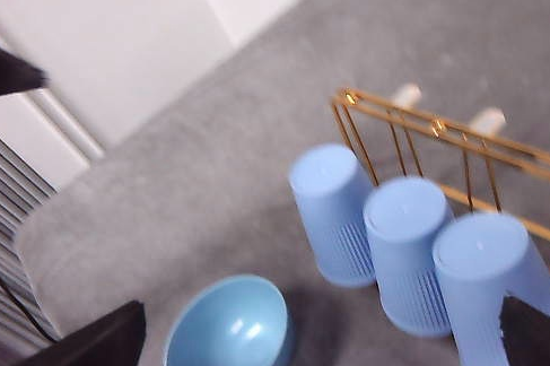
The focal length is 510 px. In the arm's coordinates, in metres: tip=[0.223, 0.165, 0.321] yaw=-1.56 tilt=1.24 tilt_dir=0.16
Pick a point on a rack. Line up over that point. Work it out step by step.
Rack: at (485, 149)
Spot straight below the gripper: below the picture
Error right in the picture: about 0.058 m
Error up in the picture: about 0.188 m
Picture right, in the arm's axes = (cos(yaw), sin(yaw)) = (cos(-1.56), sin(-1.56)) = (0.011, -1.000)
Picture up, in the arm's axes = (-sin(yaw), cos(yaw)) = (1.000, 0.011)
Move = error right * picture right + error up * picture up = 0.058 * (0.011, -1.000) + 0.188 * (1.000, 0.011) = (0.189, -0.056) m
Target = tip + move = (0.223, 0.165) + (0.189, -0.056) = (0.412, 0.109) m
Length of the move = sqrt(0.189^2 + (-0.056)^2) = 0.197 m
Lined up before moving (within 0.02 m)? 0.197 >= 0.02, so no
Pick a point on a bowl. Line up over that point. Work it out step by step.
Bowl: at (229, 339)
Spot straight below the gripper: below the picture
Error right in the picture: about -0.213 m
Error up in the picture: about 0.202 m
Picture right, in the arm's axes = (cos(yaw), sin(yaw)) = (cos(-1.56), sin(-1.56)) = (0.011, -1.000)
Picture up, in the arm's axes = (-sin(yaw), cos(yaw)) = (1.000, 0.011)
Move = error right * picture right + error up * picture up = -0.213 * (0.011, -1.000) + 0.202 * (1.000, 0.011) = (0.200, 0.215) m
Target = tip + move = (0.223, 0.165) + (0.200, 0.215) = (0.423, 0.380) m
Length of the move = sqrt(0.200^2 + 0.215^2) = 0.294 m
Lined up before moving (within 0.02 m)? 0.294 >= 0.02, so no
